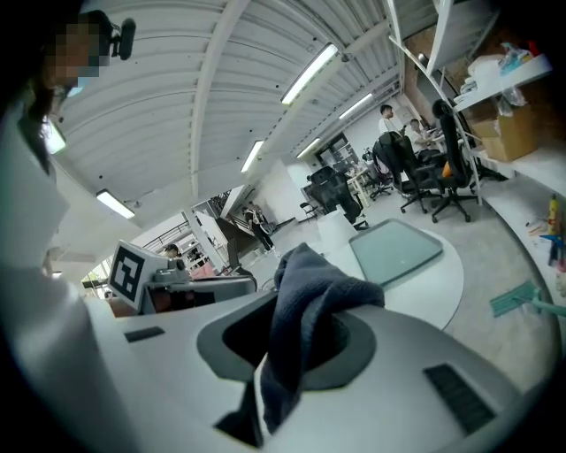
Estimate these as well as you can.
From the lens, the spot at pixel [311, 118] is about three hundred twenty-two centimetres away.
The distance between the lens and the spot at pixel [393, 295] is twenty-four centimetres.
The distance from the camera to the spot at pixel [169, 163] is one hundred eighty-six centimetres.
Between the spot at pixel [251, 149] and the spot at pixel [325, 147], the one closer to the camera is the spot at pixel [251, 149].
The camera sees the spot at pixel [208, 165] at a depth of two hundred seventy-three centimetres.
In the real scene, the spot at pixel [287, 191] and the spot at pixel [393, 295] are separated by four hundred fifty-four centimetres, point to point.
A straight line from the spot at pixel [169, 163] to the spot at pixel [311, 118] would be three hundred seventy-two centimetres long.
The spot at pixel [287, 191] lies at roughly four hundred fifty-eight centimetres from the camera.
